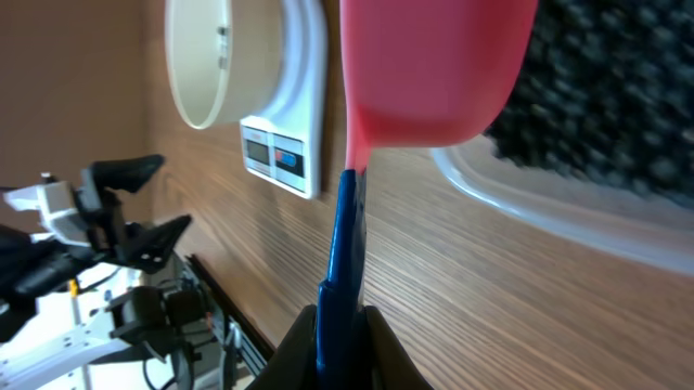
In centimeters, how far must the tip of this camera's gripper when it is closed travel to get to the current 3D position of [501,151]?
13.1

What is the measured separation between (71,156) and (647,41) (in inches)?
44.61

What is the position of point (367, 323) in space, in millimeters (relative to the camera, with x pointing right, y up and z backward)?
(5, -29, -80)

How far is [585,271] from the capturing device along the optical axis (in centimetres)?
19.1

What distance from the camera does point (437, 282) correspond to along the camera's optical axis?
0.27m

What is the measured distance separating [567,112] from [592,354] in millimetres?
136

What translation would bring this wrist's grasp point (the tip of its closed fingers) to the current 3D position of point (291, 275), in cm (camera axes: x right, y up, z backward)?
(-6.6, -6.8, -35.0)

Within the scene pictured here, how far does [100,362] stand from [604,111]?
0.71 meters

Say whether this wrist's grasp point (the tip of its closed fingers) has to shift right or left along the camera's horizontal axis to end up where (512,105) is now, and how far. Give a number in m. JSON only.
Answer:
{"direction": "right", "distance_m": 0.083}

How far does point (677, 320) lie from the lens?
164 mm

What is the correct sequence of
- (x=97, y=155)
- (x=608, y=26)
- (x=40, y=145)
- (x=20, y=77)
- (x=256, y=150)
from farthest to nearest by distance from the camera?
(x=97, y=155) → (x=40, y=145) → (x=20, y=77) → (x=256, y=150) → (x=608, y=26)

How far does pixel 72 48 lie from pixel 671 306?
1.14 meters

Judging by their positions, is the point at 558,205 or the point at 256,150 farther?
the point at 256,150

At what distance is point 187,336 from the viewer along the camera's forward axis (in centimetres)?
60.5

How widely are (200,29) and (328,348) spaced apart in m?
0.41

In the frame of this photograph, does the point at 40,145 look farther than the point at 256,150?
Yes

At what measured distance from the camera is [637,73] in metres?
0.14

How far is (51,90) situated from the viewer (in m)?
0.85

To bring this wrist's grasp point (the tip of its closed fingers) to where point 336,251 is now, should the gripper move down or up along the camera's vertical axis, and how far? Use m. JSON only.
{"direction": "up", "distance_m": 0.022}

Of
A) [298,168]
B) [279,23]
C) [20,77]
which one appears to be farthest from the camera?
[20,77]

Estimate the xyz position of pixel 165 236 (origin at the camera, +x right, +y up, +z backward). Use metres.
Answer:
(-0.203, -0.048, -0.400)

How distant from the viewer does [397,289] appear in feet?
1.00

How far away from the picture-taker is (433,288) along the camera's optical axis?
0.27 metres

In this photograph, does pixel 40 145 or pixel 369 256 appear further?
pixel 40 145

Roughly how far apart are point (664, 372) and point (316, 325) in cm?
19.6

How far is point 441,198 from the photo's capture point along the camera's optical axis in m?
0.26

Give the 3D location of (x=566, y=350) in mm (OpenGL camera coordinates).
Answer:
(130, -91, -203)
